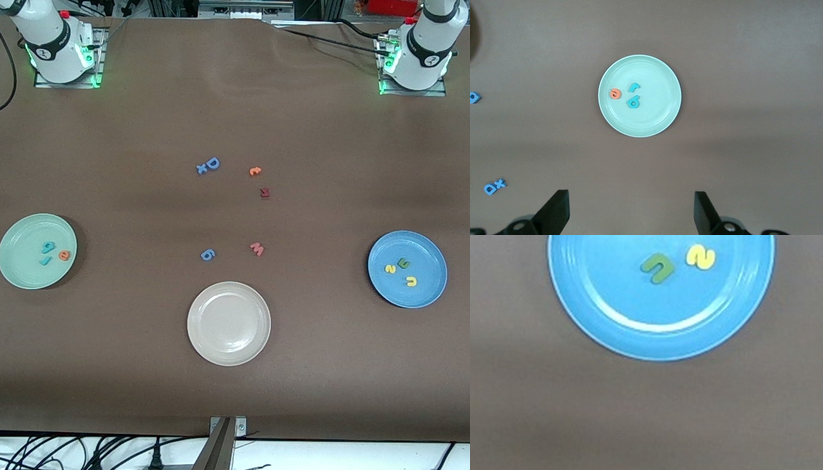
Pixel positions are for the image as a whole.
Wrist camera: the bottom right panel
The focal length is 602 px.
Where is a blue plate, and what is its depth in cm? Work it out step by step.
Location: (599, 297)
Endpoints: (548, 248), (775, 248)
Span in pixels = 775 − 548 = 227 px
Physical span ≈ 19.9 cm
Depth = focal length × physical span ÷ span in pixels = 602 × 19.9 ÷ 227 = 52.8 cm
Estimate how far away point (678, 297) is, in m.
0.547
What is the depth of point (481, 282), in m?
0.554
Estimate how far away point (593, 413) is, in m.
0.569
